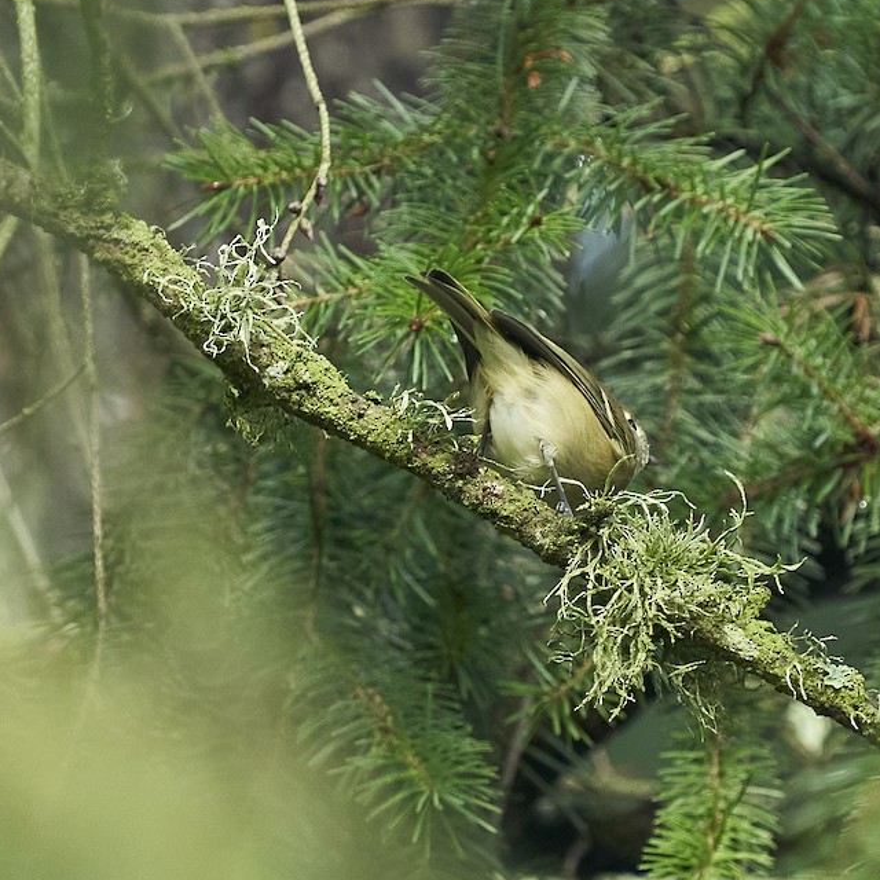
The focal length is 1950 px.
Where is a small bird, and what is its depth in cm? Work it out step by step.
Location: (539, 403)
Opposite edges: (410, 274), (616, 488)
Apparent span = √((616 - 410)² + (488 - 274)²) = 297 px
True span ≈ 10.5 cm
Depth = focal length × true span / apparent span = 1950 × 10.5 / 297 = 68.9 cm
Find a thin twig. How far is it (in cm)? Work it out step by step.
Location: (94, 466)
Opposite edges: (83, 257), (96, 686)
Apparent span = √((96 - 83)² + (686 - 257)²) = 429 px
True span ≈ 13.8 cm
Depth = focal length × true span / apparent span = 1950 × 13.8 / 429 = 62.7 cm
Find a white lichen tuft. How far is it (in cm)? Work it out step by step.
Location: (652, 593)
Opposite edges: (574, 653), (745, 514)
Apparent span = √((745 - 574)² + (653 - 514)²) = 220 px
True span ≈ 6.9 cm
Depth = focal length × true span / apparent span = 1950 × 6.9 / 220 = 61.2 cm
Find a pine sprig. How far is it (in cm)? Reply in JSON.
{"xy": [714, 825], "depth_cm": 62.2}
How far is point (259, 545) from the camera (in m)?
0.735
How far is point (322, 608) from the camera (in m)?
0.720
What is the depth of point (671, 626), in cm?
60.7
